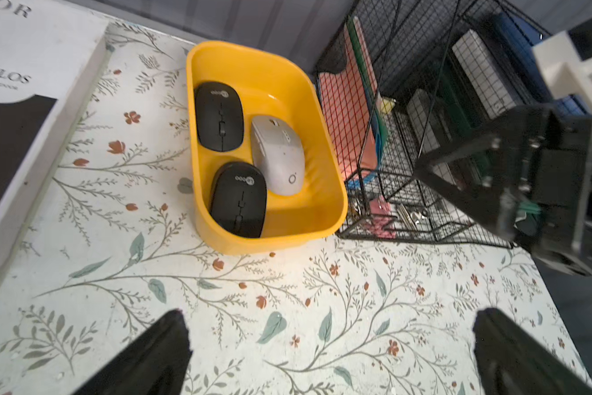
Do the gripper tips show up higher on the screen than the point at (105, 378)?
Yes.
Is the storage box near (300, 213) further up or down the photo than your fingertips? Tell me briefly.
The storage box near (300, 213) is further up in the photo.
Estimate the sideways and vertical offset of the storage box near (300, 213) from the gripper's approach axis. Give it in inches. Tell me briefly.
The gripper should go 1.4 inches left and 5.6 inches down.
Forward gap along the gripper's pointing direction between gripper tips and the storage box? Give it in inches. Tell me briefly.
9.4 inches ahead.
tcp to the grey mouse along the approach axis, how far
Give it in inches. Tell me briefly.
Looks like 10.0 inches.
